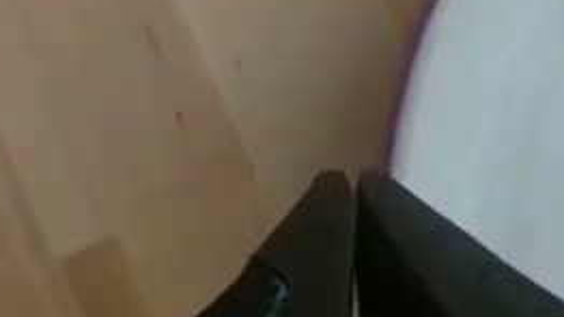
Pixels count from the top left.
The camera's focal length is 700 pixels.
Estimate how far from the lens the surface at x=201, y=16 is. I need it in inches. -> Somewhere near 6 in.
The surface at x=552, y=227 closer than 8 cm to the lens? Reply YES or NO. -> NO
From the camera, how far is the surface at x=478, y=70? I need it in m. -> Close to 0.12 m.
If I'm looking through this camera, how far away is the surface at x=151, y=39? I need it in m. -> Looks like 0.14 m.
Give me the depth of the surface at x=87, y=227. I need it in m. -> 0.14 m or so.
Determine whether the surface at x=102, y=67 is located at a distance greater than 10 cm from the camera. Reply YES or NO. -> YES
